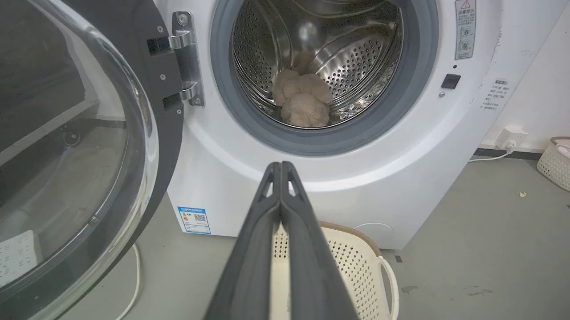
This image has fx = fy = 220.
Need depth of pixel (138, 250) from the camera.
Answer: 57.2 centimeters.
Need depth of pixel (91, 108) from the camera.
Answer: 21.9 centimeters.
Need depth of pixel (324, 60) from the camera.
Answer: 66.6 centimeters.
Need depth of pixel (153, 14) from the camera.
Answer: 24.9 centimeters.
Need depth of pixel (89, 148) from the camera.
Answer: 24.7 centimeters.
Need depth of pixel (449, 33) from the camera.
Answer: 29.0 centimeters.
